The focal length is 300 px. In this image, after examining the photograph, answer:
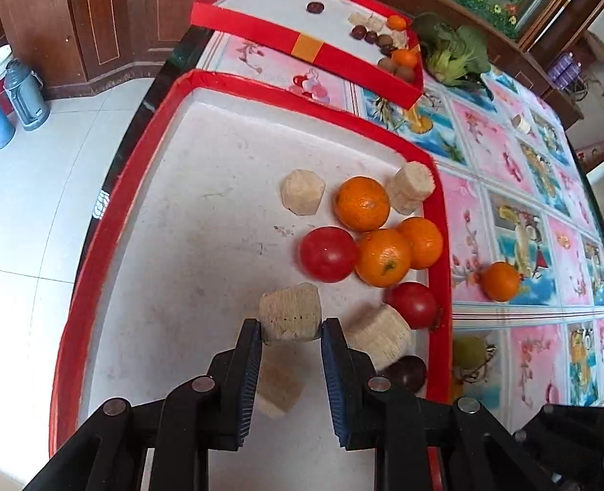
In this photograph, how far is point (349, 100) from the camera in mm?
267

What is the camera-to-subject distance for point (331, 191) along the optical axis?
0.207 meters

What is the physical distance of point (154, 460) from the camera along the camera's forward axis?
0.157ft

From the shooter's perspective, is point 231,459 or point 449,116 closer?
point 231,459

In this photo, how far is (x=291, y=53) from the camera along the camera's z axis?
0.262 meters

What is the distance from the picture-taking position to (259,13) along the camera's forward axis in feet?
0.929

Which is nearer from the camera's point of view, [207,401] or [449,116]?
[207,401]

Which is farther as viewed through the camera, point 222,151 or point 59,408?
point 222,151

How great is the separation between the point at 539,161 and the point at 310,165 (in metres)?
0.440

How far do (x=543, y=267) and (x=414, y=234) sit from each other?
238mm

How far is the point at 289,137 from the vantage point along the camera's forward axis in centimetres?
21.3

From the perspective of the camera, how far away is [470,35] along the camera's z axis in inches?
11.22

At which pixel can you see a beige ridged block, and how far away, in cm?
(290, 312), 11.4 cm

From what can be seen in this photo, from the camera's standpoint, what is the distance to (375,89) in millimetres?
278

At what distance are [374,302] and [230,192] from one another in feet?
0.377

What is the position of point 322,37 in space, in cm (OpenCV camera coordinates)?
(2.7, -25.0, 29.5)

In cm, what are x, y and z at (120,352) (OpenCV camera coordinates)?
(-9.3, 5.5, 12.6)

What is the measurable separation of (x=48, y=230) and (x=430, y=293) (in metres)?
1.163
